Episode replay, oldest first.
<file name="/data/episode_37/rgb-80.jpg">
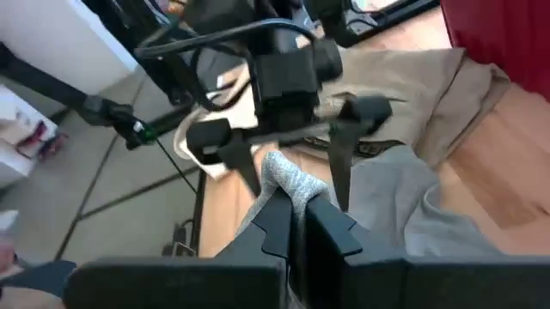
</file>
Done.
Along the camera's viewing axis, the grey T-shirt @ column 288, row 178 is 99 mm out.
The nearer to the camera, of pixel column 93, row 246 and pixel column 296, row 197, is pixel column 296, row 197.
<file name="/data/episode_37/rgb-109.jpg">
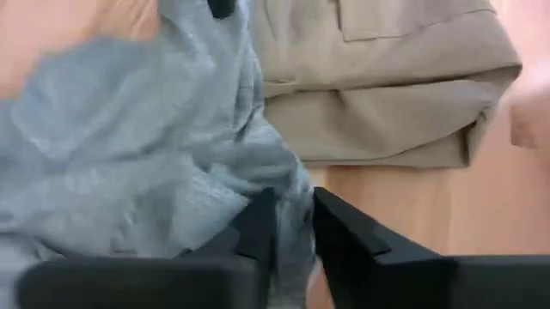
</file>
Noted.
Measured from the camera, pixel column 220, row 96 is 161 mm away.
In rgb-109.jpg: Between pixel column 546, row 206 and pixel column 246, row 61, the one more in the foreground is pixel column 246, row 61.
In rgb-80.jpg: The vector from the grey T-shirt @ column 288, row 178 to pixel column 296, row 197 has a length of 8 mm.
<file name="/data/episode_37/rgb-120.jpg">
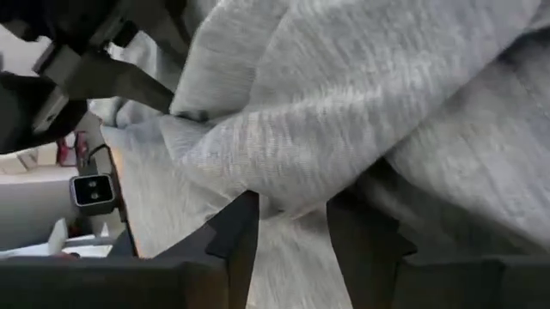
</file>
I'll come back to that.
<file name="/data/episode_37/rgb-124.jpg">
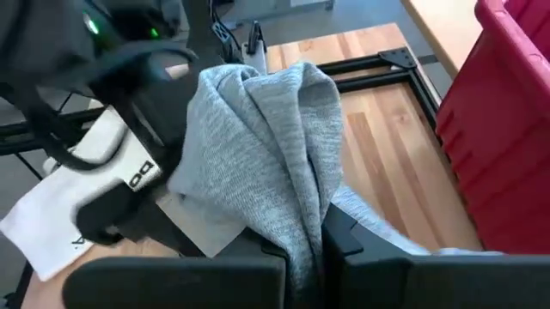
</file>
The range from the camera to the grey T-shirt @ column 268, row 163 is 84 mm.
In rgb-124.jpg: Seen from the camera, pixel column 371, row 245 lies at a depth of 64 mm.
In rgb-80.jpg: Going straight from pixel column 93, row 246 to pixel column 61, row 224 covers 683 mm.
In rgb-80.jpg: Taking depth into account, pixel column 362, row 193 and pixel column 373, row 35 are 425 mm apart.
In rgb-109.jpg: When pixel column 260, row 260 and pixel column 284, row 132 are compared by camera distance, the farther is pixel column 284, row 132.
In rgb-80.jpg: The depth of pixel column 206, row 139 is 241 mm.
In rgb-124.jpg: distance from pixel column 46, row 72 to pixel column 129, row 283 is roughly 183 mm
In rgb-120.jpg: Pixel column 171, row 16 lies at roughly 156 mm from the camera.
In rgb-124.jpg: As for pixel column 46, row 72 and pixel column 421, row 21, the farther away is pixel column 421, row 21.
